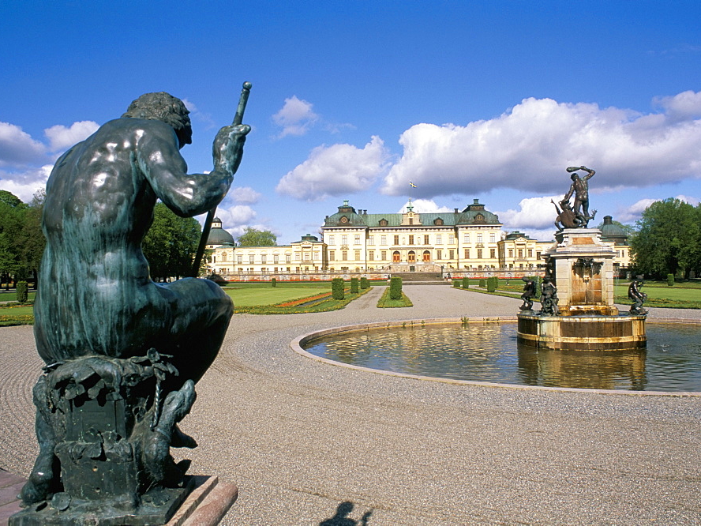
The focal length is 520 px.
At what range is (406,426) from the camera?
5646 millimetres

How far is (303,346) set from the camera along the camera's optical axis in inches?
512

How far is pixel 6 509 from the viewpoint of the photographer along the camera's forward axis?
289 centimetres

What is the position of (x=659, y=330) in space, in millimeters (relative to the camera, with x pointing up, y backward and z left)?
(-1976, -15149, -9034)

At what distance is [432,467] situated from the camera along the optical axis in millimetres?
4398

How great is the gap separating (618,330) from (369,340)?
19.9ft

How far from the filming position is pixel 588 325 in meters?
11.7

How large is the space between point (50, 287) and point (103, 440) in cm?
70

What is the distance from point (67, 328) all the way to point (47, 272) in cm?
27

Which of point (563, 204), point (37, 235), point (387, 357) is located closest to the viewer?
point (387, 357)

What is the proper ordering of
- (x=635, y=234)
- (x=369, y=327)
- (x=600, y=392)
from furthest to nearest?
(x=635, y=234) → (x=369, y=327) → (x=600, y=392)

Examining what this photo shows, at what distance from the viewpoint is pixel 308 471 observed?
4366 mm

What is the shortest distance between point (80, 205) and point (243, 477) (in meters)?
2.86

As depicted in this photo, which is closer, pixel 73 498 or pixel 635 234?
pixel 73 498

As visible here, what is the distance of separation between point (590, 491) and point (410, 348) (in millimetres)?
8688

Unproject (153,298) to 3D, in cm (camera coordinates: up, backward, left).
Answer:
(-15, -225, 84)

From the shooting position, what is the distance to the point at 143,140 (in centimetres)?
227

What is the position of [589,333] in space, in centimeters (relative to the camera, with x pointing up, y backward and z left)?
(-160, -1172, -539)

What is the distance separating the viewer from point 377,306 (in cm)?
2475

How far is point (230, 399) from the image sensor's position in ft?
23.4

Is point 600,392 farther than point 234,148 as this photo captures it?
Yes

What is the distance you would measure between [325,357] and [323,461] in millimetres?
7125

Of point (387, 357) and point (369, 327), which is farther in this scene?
point (369, 327)
